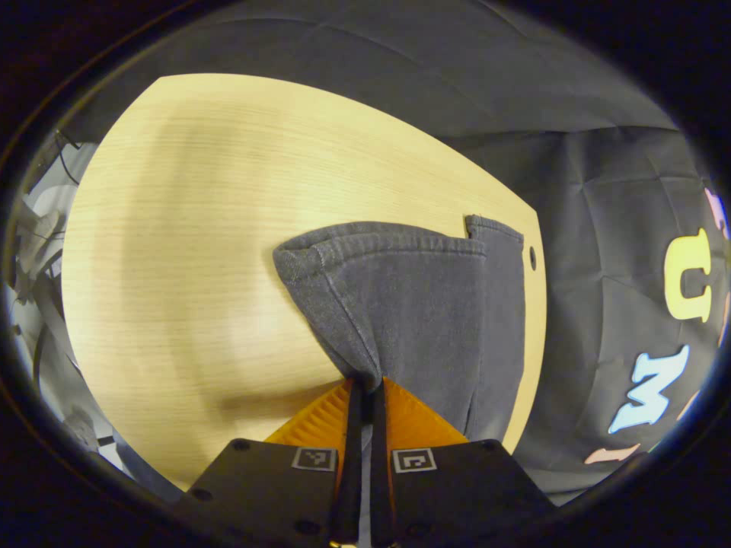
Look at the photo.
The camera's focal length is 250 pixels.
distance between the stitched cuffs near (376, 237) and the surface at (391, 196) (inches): 2.4
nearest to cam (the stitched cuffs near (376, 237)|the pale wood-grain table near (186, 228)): pale wood-grain table
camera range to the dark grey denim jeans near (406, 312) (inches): 7.1
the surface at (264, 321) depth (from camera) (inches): 5.0
